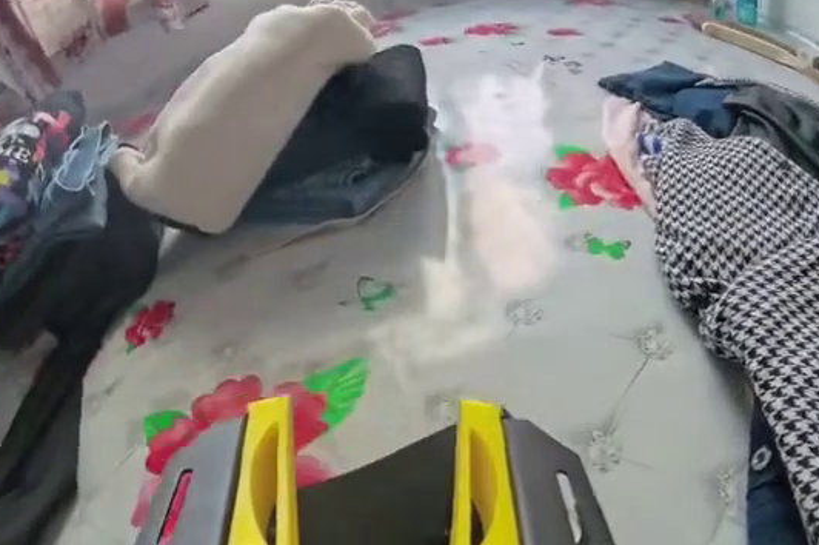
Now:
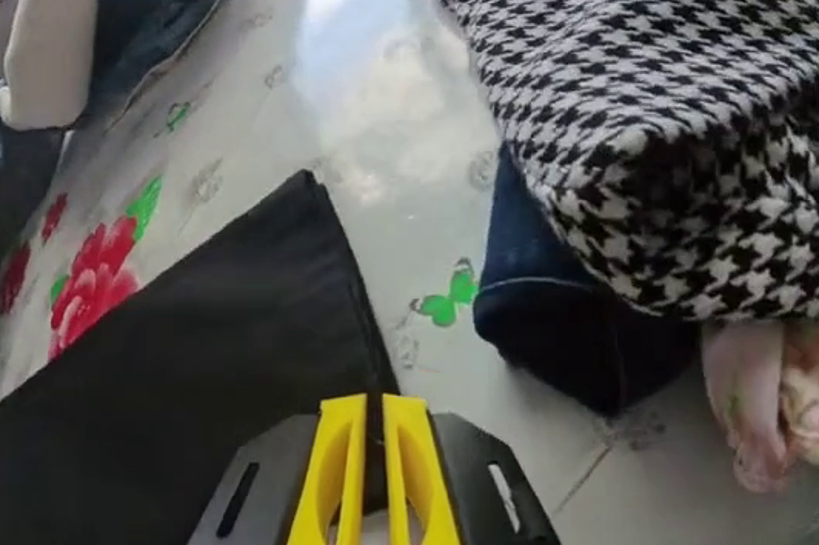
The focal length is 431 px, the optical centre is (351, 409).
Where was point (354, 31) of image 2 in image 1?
[595, 301]
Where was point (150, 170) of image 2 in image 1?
[342, 344]
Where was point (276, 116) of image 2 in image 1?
[527, 361]
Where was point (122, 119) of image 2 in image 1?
[273, 255]
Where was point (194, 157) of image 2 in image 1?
[416, 361]
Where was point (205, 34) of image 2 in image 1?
[394, 209]
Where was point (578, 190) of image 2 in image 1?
out of view
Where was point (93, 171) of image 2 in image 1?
[225, 298]
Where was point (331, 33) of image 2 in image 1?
[570, 290]
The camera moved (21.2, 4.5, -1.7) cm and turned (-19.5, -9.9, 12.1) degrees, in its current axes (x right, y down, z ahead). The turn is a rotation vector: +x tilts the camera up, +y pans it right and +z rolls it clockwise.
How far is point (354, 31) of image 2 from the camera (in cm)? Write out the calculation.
In image 1: (595, 301)
Lens distortion: too large to triangulate
Depth by eye ≈ 24.2 cm
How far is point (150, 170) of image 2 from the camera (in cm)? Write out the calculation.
In image 1: (342, 344)
Lens distortion: too large to triangulate
Depth by eye ≈ 34.1 cm
